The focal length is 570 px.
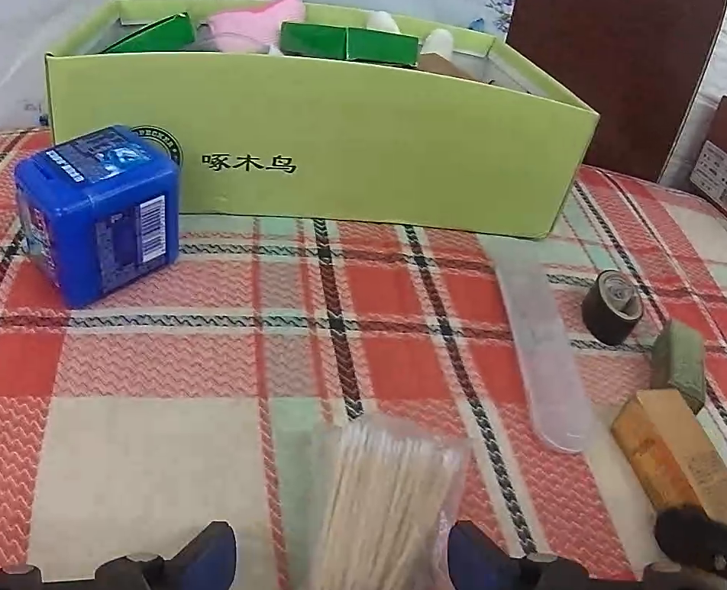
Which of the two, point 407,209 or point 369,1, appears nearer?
point 407,209

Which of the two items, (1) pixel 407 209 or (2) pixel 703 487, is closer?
(2) pixel 703 487

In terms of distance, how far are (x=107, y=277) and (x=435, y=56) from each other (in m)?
0.260

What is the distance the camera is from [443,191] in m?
0.305

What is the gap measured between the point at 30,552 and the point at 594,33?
50.3cm

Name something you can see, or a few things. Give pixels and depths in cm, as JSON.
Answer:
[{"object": "blue cube container", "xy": [98, 214], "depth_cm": 20.0}, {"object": "green open box", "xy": [320, 130], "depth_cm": 26.8}]

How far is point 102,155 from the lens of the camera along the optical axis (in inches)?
8.48

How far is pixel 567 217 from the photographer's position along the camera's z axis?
0.375m

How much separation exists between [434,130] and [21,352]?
0.706 feet

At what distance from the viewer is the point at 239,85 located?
0.805 ft

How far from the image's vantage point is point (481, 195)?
0.309 m

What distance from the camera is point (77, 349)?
0.203 metres

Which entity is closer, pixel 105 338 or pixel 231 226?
pixel 105 338

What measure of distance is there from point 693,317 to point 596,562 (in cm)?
21.3

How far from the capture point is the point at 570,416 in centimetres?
22.8

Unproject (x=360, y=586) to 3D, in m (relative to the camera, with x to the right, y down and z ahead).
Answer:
(0.000, 0.080, 0.141)

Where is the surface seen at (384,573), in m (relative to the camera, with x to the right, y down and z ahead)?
(0.006, 0.077, 0.144)

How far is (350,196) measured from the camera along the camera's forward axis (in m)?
0.298
